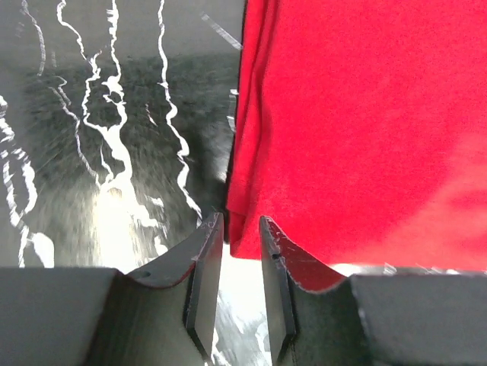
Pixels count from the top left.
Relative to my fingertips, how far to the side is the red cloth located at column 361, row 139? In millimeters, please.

Right by 76 millimeters.

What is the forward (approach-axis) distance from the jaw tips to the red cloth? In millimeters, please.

64 millimeters.

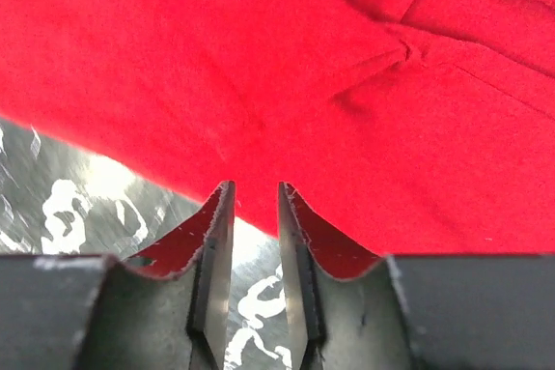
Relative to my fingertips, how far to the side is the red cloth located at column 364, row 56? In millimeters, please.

Right by 51 millimeters.

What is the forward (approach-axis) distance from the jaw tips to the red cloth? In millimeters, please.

64 millimeters.

